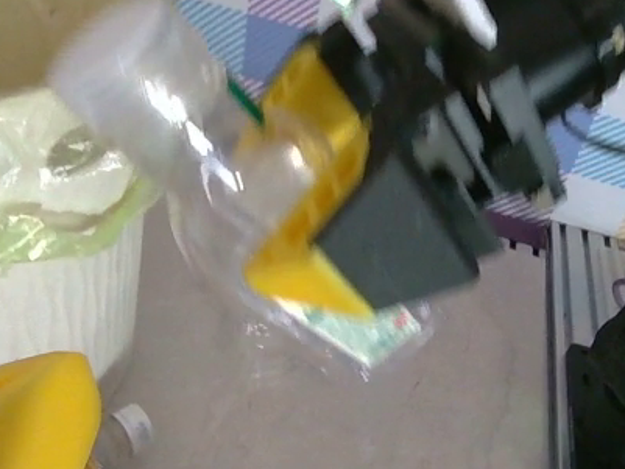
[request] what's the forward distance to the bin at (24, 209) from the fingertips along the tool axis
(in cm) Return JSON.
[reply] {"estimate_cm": 17.7}
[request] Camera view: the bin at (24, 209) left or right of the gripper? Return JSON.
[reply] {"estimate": "left"}
